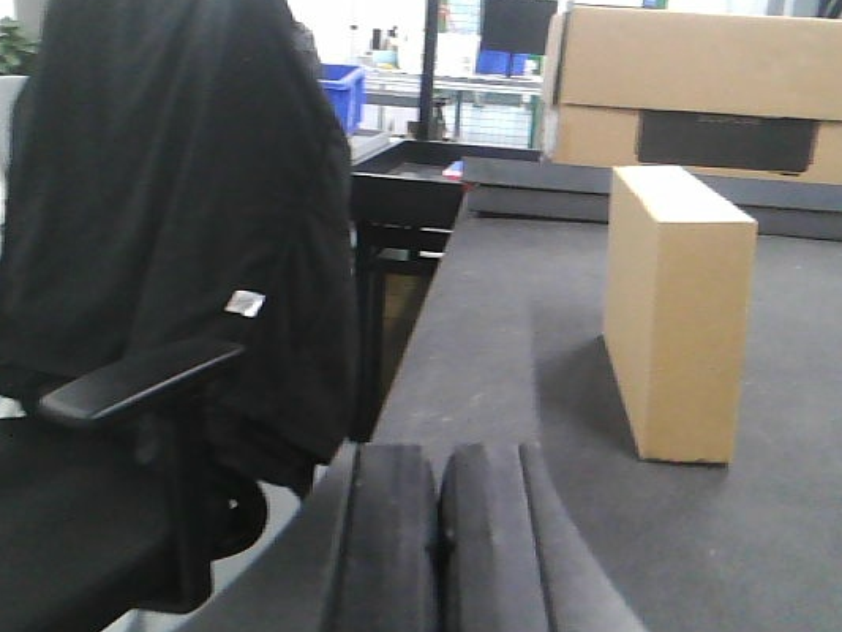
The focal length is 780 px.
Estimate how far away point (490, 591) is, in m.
0.079
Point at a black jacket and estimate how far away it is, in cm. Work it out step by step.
Location: (176, 277)
Edge pixels: (7, 184), (350, 237)
Apparent span = sqrt((350 - 7)^2 + (237 - 184)^2) = 347 px
True span: about 43.9 cm
Depth = focal length * true span / apparent span = 780 * 43.9 / 347 = 98.7 cm
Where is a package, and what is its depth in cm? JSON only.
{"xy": [680, 315], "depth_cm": 42.4}
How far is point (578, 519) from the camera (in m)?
0.395
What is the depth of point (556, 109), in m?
1.095
